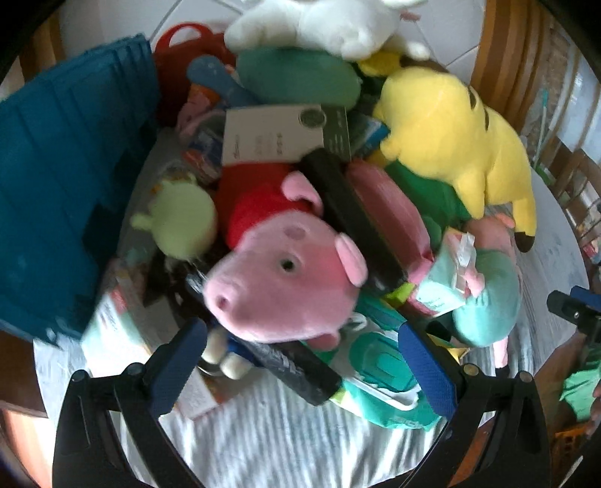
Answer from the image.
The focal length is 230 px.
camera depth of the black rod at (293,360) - 16.0 cm
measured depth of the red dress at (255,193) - 18.0 cm
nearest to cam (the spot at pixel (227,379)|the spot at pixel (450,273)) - the spot at pixel (450,273)
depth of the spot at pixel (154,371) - 6.3 cm
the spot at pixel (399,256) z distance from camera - 17.8 cm
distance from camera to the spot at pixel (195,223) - 17.1 cm
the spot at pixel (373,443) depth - 15.9 cm
